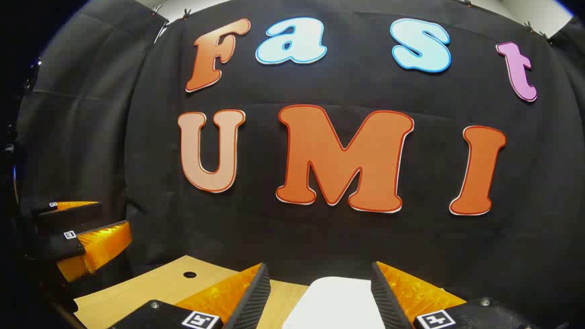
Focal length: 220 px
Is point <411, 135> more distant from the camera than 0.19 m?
yep

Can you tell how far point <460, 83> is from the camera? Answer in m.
0.398 m

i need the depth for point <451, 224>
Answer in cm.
44.7 cm

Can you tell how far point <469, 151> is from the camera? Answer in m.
0.410 m

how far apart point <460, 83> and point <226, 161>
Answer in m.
0.735 m

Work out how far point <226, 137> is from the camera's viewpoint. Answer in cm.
64.6 cm

